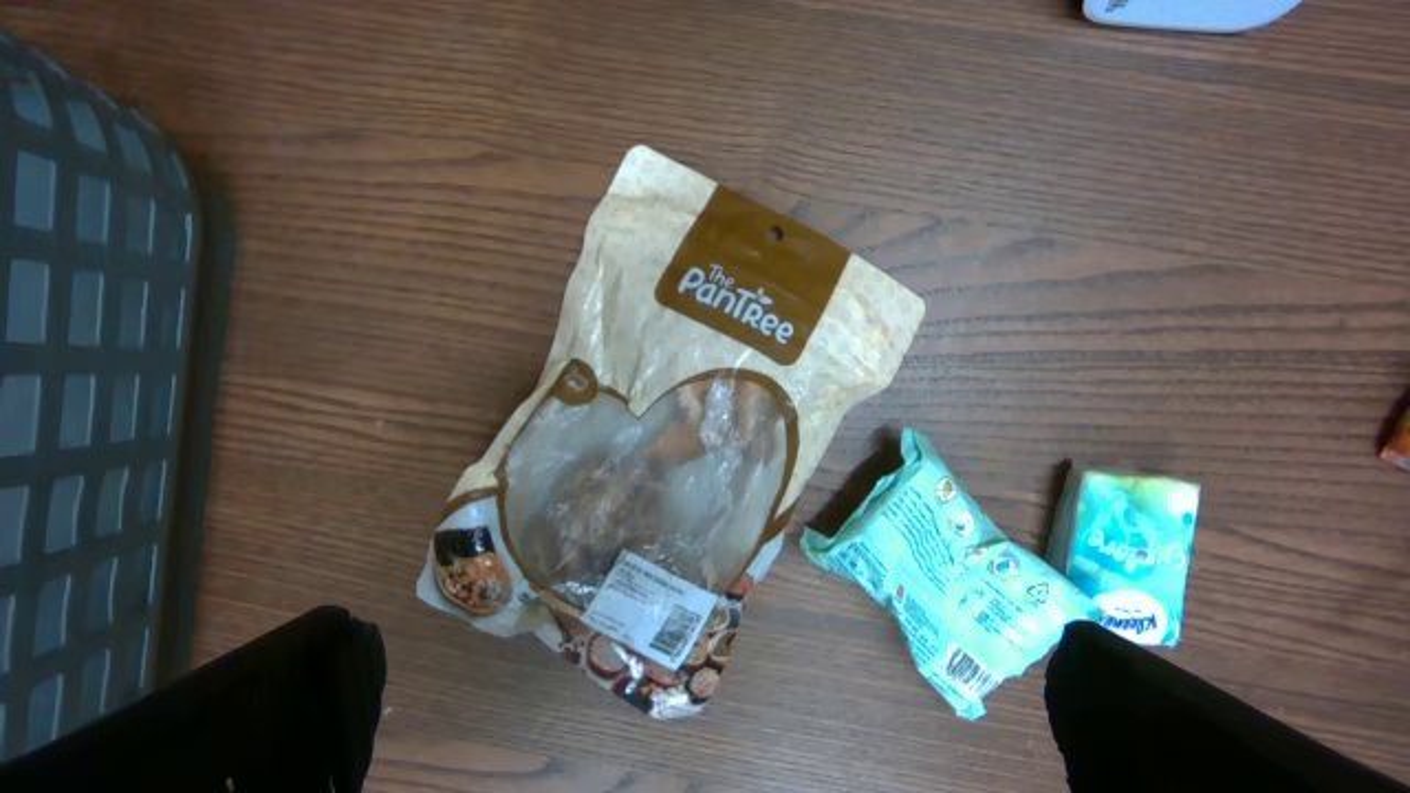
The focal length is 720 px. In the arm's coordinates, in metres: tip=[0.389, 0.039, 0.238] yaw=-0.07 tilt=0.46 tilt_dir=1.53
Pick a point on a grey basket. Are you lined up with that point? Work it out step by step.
Grey basket: pixel (100, 212)
Spot straight below the gripper: (712, 476)
Offset right in the picture ≈ -0.216 m
Offset up in the picture ≈ 0.097 m
Picture right, in the arm's axes = (cos(yaw), sin(yaw)) = (cos(-0.07), sin(-0.07)) = (0.998, -0.070)
Picture up, in the arm's axes = (-sin(yaw), cos(yaw)) = (0.070, 0.998)
Move = offset right × picture right + offset up × picture up = -0.216 × (0.998, -0.070) + 0.097 × (0.070, 0.998) = (-0.209, 0.112) m
Goal = tip + move = (0.389, 0.039) + (-0.209, 0.112) = (0.180, 0.151) m
Distance to move = √((-0.209)² + 0.112²) = 0.237 m
Lined up (within 0.02 m)? 0.237 ≥ 0.02, so no
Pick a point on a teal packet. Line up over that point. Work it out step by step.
Teal packet: pixel (981, 604)
Spot straight below the gripper: (712, 476)
Offset right in the picture ≈ 0.117 m
Offset up in the picture ≈ -0.055 m
Picture right, in the arm's axes = (cos(yaw), sin(yaw)) = (cos(-0.07), sin(-0.07)) = (0.998, -0.070)
Picture up, in the arm's axes = (-sin(yaw), cos(yaw)) = (0.070, 0.998)
Move = offset right × picture right + offset up × picture up = 0.117 × (0.998, -0.070) + (-0.055) × (0.070, 0.998) = (0.113, -0.063) m
Goal = tip + move = (0.389, 0.039) + (0.113, -0.063) = (0.502, -0.024) m
Distance to move = √(0.113² + (-0.063)²) = 0.129 m
Lined up already (within 0.02 m)? 0.129 ≥ 0.02, so no
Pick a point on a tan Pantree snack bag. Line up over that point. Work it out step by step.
Tan Pantree snack bag: pixel (736, 329)
Spot straight below the gripper: (712, 476)
Offset right in the picture ≈ 0.010 m
Offset up in the picture ≈ 0.063 m
Picture right, in the arm's axes = (cos(yaw), sin(yaw)) = (cos(-0.07), sin(-0.07)) = (0.998, -0.070)
Picture up, in the arm's axes = (-sin(yaw), cos(yaw)) = (0.070, 0.998)
Move = offset right × picture right + offset up × picture up = 0.010 × (0.998, -0.070) + 0.063 × (0.070, 0.998) = (0.014, 0.062) m
Goal = tip + move = (0.389, 0.039) + (0.014, 0.062) = (0.403, 0.101) m
Distance to move = √(0.014² + 0.062²) = 0.064 m
Lined up already (within 0.02 m)? 0.064 ≥ 0.02, so no
